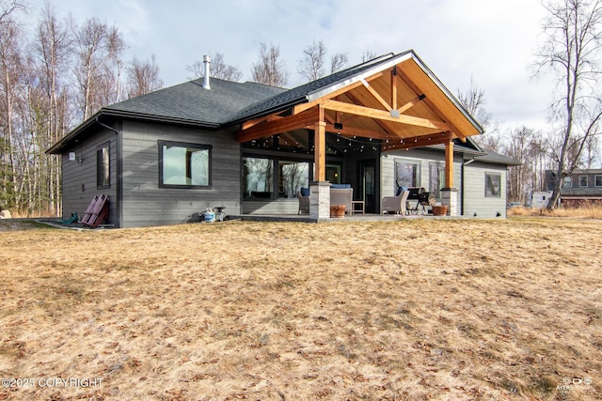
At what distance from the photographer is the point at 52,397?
6.27 feet

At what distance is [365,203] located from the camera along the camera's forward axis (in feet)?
45.3

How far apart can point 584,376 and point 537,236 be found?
531 centimetres

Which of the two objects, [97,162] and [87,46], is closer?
[97,162]

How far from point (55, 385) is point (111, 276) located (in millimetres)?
2149

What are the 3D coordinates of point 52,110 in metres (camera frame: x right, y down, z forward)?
(-13.53, -4.91, 20.80)

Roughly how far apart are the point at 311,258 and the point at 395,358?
2580mm

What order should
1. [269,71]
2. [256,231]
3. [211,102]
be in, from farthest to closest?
1. [269,71]
2. [211,102]
3. [256,231]

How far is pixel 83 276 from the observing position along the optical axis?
13.3 ft

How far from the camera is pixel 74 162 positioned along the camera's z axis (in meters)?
13.0

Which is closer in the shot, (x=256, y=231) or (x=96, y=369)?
(x=96, y=369)

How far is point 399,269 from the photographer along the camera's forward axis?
14.4 ft

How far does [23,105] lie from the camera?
19750 millimetres

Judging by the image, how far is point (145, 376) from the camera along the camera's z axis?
2127 millimetres

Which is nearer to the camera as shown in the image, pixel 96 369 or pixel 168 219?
pixel 96 369

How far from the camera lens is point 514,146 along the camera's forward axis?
39.6 m

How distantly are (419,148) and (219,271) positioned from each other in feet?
38.4

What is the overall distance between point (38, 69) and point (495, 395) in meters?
24.6

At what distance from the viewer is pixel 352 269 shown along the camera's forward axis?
436 centimetres

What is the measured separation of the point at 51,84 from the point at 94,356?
914 inches

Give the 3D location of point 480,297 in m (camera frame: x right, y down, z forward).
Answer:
(1.64, 0.89, 3.50)

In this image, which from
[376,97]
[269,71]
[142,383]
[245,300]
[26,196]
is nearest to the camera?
[142,383]

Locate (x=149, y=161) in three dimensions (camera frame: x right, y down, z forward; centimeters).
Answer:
(-371, -96, 933)
